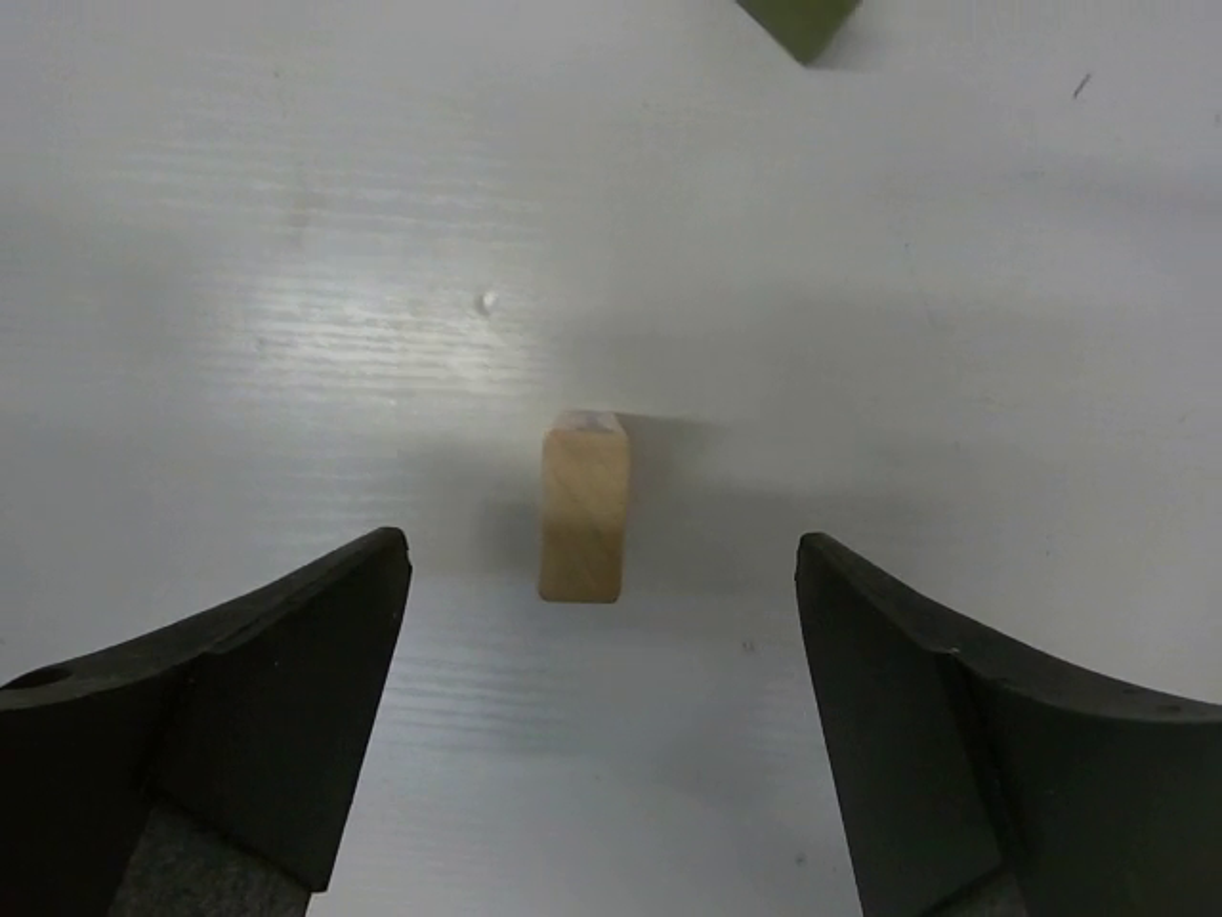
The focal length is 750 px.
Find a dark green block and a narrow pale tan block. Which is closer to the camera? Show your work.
Dark green block: at (804, 33), depth ≈ 16.3 cm
Narrow pale tan block: at (587, 463), depth ≈ 12.5 cm
Comparison: 12.5 < 16.3
Answer: narrow pale tan block
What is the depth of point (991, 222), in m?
0.183
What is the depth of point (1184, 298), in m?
0.188
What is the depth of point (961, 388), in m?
0.187
